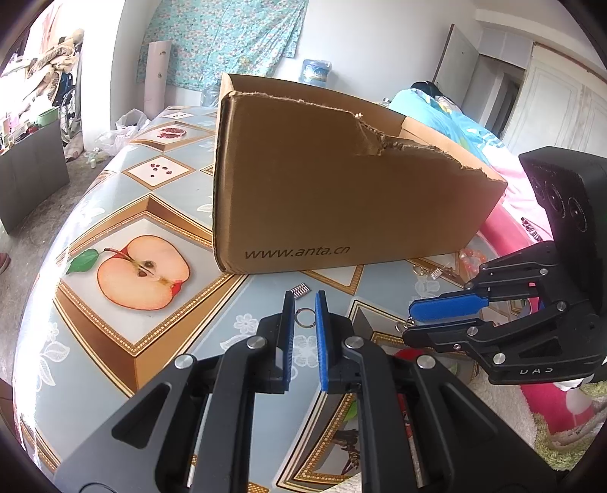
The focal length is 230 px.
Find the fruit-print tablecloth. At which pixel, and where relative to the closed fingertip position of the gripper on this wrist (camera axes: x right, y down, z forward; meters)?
(125,334), offset (-0.103, 0.019, -0.035)

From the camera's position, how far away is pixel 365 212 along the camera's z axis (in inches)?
5.81

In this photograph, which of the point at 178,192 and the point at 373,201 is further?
the point at 178,192

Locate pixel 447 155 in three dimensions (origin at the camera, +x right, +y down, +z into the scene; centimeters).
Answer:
(9.6, -5.8, 12.9)

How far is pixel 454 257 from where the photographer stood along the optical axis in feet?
0.81

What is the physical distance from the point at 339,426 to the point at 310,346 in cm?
5.2

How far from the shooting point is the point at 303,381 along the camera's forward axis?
112 millimetres

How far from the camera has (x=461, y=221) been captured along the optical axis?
0.20 meters

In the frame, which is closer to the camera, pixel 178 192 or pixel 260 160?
pixel 260 160

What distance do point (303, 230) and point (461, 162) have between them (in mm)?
261

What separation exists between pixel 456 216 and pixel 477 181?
42mm

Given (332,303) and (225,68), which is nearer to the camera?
(332,303)

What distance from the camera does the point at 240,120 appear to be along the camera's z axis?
0.277ft

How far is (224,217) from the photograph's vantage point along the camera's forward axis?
0.388ft

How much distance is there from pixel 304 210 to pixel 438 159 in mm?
96

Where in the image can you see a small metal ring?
(305, 317)

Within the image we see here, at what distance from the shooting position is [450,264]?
0.23m

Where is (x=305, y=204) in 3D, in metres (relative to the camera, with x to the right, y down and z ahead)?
(0.000, -0.020, 0.128)

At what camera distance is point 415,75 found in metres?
1.84
